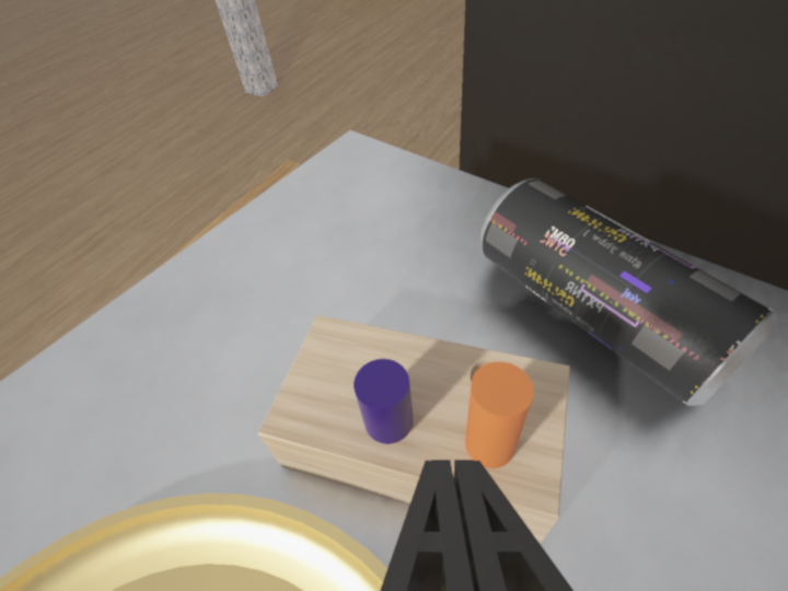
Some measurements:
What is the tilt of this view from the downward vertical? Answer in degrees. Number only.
40

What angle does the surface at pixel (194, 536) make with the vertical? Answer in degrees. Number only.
66

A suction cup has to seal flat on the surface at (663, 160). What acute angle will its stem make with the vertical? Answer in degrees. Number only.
90

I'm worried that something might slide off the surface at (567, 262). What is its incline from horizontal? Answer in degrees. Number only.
49

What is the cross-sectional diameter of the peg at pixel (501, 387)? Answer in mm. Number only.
19

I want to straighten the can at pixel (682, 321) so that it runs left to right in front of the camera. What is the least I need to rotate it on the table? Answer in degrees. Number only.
52

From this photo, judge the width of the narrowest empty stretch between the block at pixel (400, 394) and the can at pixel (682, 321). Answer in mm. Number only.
35

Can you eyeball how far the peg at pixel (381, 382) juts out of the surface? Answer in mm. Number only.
30

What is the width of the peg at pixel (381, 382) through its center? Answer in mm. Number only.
20

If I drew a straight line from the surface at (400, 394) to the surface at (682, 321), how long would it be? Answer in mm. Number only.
126

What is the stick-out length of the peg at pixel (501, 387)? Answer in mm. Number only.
43

